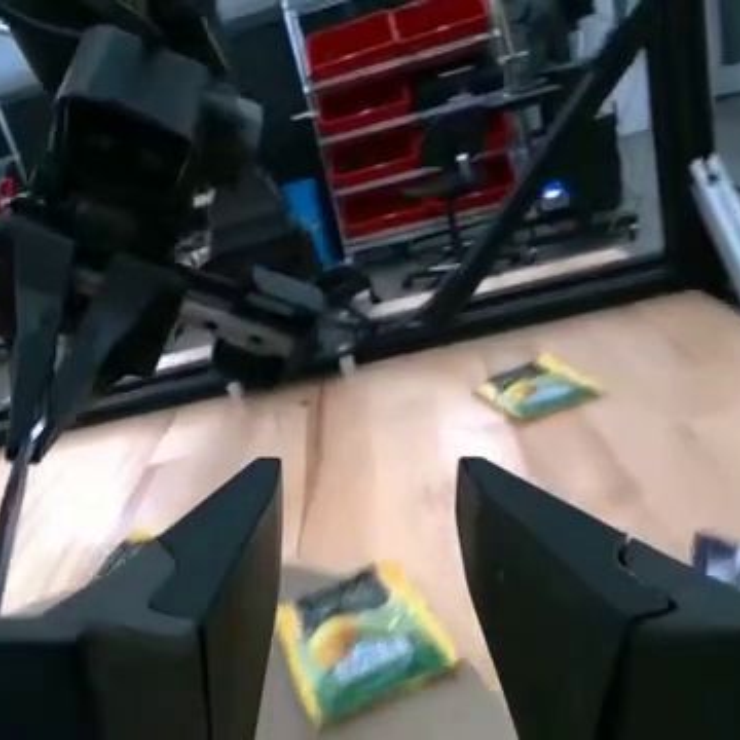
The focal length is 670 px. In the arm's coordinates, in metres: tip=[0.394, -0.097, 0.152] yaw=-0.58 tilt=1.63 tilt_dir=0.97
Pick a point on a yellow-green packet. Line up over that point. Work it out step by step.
Yellow-green packet: at (356, 630)
Going straight down, the gripper lands: below the picture
Error right in the picture ~ -0.021 m
Error up in the picture ~ 0.149 m
Picture right, in the arm's axes = (cos(yaw), sin(yaw)) = (cos(-0.58), sin(-0.58)) = (0.836, -0.548)
Picture up, in the arm's axes = (-sin(yaw), cos(yaw)) = (0.548, 0.836)
Move = error right * picture right + error up * picture up = -0.021 * (0.836, -0.548) + 0.149 * (0.548, 0.836) = (0.064, 0.136) m
Target = tip + move = (0.394, -0.097) + (0.064, 0.136) = (0.458, 0.039) m
Length of the move = sqrt(0.064**2 + 0.136**2) = 0.150 m
Already lined up (within 0.02 m)? 0.150 >= 0.02, so no
